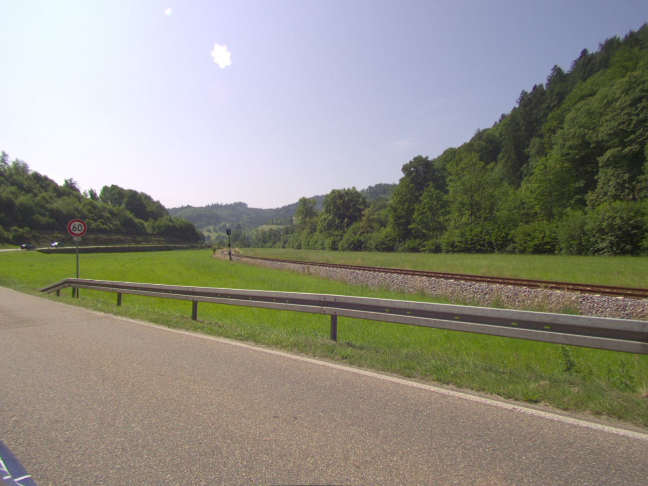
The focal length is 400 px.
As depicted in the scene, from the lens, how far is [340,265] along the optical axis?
109ft

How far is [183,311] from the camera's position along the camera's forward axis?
1313 cm

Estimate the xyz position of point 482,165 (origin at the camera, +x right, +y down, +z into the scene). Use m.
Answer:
(24.37, -11.54, 62.80)

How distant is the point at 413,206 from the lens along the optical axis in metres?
78.4

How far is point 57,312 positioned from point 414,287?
1343 cm

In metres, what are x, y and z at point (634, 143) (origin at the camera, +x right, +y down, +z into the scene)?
(57.51, -17.93, 76.79)

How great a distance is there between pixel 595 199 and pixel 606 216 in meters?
43.6

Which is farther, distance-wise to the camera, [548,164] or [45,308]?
[548,164]

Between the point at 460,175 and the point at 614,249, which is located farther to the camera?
the point at 460,175

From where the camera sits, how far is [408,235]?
264 feet

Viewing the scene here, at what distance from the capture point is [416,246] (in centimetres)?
7468

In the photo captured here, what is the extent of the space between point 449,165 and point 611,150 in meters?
36.2

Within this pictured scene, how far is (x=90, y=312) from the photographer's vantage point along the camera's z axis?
1028 cm

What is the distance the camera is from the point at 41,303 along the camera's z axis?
12.3 m

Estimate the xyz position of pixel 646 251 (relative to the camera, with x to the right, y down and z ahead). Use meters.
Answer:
(32.26, 0.80, 41.59)

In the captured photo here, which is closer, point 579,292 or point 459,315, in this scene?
point 459,315

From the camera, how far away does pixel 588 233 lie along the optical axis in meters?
46.5

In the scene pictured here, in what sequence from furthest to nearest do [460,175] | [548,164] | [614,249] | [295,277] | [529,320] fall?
[460,175] > [548,164] > [614,249] > [295,277] > [529,320]

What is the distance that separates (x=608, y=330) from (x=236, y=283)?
17.4 m

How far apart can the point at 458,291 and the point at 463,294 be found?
1.57 metres

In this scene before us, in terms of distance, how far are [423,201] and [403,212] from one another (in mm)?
4953

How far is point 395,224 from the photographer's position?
80030mm

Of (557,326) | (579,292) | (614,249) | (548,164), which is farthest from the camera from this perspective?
(548,164)
